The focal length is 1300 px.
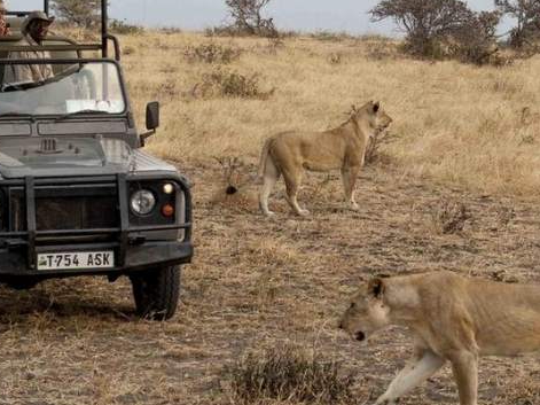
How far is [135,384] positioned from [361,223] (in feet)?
16.3

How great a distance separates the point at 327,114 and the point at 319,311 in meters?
10.3

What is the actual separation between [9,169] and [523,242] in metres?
4.65

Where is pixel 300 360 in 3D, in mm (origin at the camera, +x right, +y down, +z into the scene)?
(139, 712, 5910)

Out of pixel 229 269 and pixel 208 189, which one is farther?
pixel 208 189

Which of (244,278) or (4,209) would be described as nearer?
(4,209)

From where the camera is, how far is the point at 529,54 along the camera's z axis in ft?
98.1

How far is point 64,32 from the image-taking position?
29.2 meters

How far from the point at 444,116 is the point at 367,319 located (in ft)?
40.2

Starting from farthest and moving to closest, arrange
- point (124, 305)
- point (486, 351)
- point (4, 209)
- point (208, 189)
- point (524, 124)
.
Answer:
point (524, 124) → point (208, 189) → point (124, 305) → point (4, 209) → point (486, 351)

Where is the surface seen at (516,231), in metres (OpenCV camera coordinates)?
(1.96, 0.23, 10.44)

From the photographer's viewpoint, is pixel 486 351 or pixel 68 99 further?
pixel 68 99

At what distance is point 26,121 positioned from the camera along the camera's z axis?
7.63 meters

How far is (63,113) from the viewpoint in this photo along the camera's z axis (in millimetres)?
7778

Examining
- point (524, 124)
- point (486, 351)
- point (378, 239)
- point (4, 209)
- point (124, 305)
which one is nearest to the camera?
point (486, 351)

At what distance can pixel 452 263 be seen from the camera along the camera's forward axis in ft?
30.4

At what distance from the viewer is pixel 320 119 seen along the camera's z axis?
17242 millimetres

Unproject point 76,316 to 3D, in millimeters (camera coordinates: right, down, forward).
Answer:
(-1093, 640, 7363)

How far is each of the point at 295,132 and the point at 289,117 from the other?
600 centimetres

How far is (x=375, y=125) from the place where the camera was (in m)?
11.6

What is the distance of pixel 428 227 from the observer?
10479 millimetres

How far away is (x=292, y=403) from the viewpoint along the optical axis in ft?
18.5

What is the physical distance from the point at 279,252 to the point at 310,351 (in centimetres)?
275
